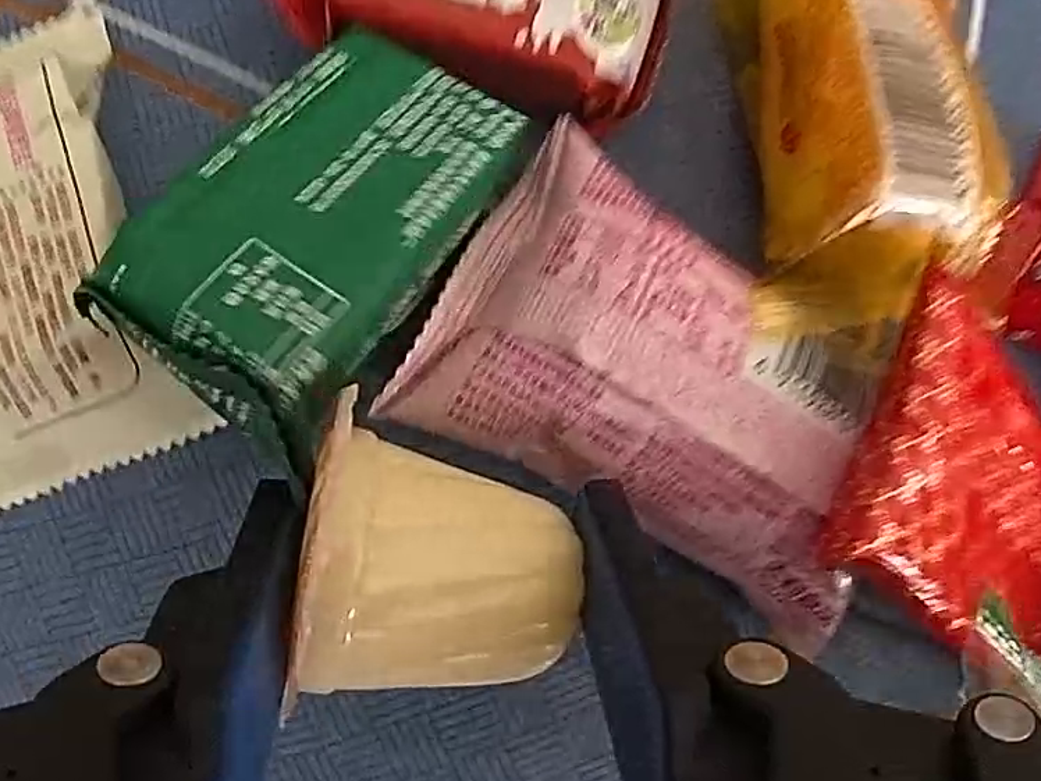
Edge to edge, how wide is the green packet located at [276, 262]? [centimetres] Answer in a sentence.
The green packet located at [276, 262] is approximately 4.2 centimetres in width.

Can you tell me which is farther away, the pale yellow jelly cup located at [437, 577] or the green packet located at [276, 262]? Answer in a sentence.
Checking the pale yellow jelly cup located at [437, 577] against the green packet located at [276, 262], the farther from the camera turns out to be the green packet.

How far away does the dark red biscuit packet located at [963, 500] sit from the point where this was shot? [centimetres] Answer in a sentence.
The dark red biscuit packet located at [963, 500] lies at roughly 13.0 centimetres from the camera.

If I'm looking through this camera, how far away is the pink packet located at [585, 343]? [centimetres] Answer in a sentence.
The pink packet located at [585, 343] sits 13.3 centimetres from the camera.

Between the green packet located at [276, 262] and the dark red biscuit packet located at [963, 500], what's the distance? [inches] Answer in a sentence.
The estimated distance from the dark red biscuit packet located at [963, 500] to the green packet located at [276, 262] is 5.0 inches.

